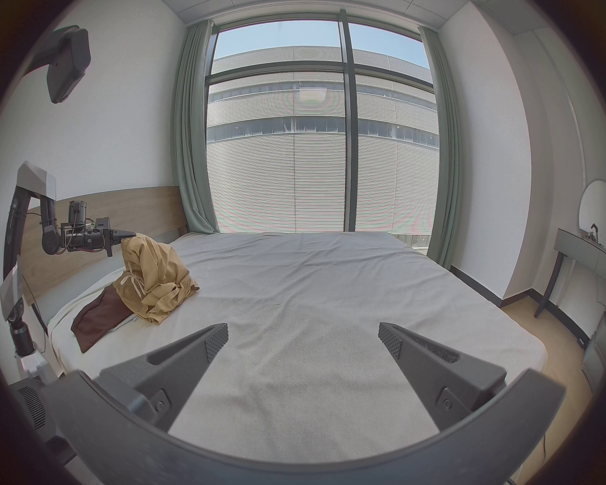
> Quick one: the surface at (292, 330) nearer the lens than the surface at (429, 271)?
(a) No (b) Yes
(b)
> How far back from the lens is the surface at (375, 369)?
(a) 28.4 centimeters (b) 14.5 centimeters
(a)
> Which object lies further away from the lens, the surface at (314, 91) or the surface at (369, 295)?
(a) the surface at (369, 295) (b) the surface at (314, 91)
(b)
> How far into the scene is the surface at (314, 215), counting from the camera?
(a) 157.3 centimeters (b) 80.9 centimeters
(a)
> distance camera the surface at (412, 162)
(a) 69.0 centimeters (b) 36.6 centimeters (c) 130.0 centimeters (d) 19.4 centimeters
(c)
